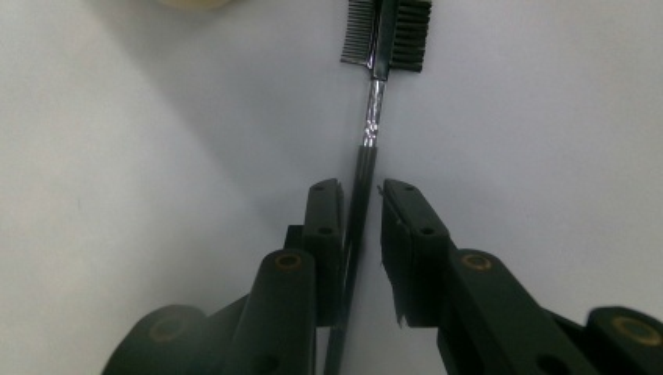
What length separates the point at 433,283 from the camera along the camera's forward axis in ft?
0.241

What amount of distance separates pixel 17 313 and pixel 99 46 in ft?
0.365

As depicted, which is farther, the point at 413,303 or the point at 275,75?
the point at 275,75

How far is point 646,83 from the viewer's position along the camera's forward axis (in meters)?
0.104

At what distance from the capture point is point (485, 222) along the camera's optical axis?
115mm

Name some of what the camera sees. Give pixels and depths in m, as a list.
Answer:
- handle (360,194): 0.111 m

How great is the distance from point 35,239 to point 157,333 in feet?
0.373

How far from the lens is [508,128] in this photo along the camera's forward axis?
0.359 ft

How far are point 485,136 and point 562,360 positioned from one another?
7.9 cm

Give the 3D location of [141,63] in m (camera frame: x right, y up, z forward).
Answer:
(-0.064, 0.042, 0.115)

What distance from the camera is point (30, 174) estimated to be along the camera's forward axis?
0.409 feet

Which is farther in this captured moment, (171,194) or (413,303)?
(171,194)

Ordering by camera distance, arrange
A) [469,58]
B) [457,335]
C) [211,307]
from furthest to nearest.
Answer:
[211,307] → [469,58] → [457,335]

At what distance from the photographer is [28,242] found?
12.9 cm

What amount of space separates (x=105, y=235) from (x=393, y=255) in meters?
0.108

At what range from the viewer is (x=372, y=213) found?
0.107 metres

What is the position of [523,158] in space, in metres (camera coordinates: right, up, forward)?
(0.063, 0.010, 0.111)

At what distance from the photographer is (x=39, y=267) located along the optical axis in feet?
0.430
